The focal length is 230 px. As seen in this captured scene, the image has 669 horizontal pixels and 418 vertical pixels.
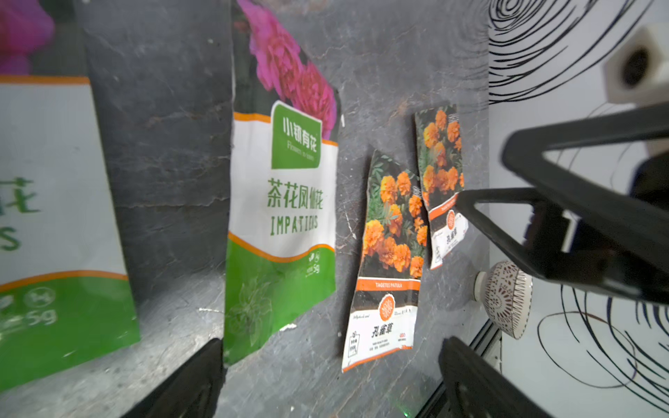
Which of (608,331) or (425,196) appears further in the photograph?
(608,331)

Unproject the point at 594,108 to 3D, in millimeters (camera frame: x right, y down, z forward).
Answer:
(388, -142, 344)

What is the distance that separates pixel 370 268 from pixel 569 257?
13.9cm

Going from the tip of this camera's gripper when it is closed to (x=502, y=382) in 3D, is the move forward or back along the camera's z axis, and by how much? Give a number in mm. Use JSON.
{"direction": "back", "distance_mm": 29}

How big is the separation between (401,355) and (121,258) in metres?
0.263

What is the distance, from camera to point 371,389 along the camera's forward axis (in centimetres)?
22.7

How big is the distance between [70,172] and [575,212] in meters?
0.201

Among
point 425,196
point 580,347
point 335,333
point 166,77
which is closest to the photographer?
point 166,77

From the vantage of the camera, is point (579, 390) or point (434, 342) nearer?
point (434, 342)

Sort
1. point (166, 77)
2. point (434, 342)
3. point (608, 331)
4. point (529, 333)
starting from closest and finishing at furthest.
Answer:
point (166, 77)
point (434, 342)
point (608, 331)
point (529, 333)

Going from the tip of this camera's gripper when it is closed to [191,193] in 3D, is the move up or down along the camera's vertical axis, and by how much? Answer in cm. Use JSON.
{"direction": "up", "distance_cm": 5.9}

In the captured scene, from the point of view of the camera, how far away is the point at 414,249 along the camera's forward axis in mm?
263

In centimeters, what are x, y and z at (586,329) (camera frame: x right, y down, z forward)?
(42.4, 18.3, 38.8)

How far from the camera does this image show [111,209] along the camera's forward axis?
0.102 m

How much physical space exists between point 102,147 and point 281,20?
12.3 centimetres

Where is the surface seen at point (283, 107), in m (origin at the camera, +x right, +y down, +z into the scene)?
(-0.023, -0.046, 0.109)

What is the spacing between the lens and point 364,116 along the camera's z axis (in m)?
0.204

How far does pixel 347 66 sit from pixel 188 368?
0.203 meters

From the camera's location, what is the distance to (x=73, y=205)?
0.308 ft

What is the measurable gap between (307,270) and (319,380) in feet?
0.354

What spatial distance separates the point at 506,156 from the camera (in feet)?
0.341

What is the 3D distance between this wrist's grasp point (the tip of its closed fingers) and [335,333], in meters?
0.108

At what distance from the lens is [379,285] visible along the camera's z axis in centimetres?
22.1

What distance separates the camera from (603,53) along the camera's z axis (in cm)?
33.0

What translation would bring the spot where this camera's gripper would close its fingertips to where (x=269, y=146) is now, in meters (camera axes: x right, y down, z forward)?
(-0.028, -0.077, 0.007)

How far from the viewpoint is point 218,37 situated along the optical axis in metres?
0.128

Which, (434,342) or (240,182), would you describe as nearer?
(240,182)
